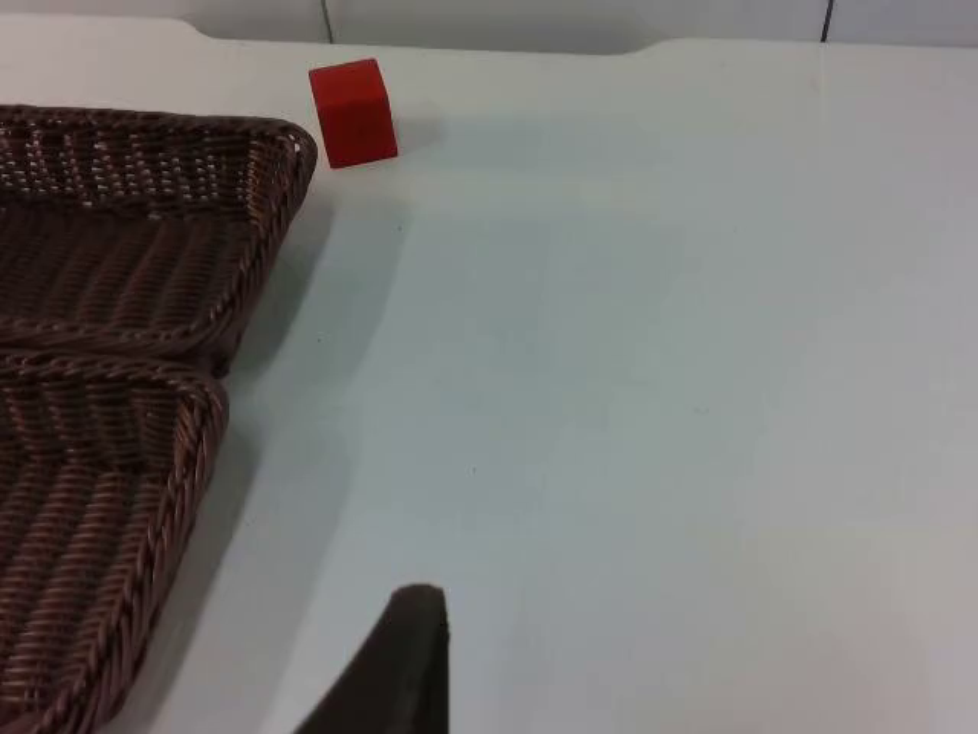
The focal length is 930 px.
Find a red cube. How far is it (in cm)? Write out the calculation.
Location: (353, 112)
Opposite edges: (343, 62), (364, 164)
Size in the image = √((364 - 343)² + (164 - 62)²) = 104 px
Actual size ≈ 6.9 cm
Distance from the camera = focal length × actual size / size in the image = 930 × 6.9 / 104 = 61.7 cm
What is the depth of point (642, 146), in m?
0.65
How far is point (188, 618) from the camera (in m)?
0.43
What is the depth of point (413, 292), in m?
0.57
